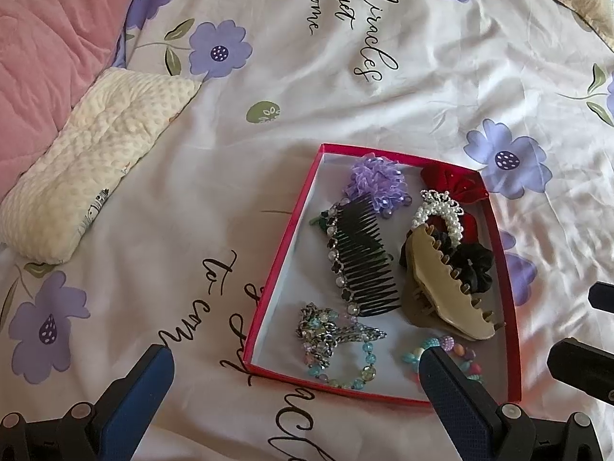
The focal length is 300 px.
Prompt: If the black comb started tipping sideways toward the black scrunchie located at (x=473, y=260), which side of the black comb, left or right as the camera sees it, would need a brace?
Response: Right

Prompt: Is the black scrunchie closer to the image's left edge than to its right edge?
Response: No

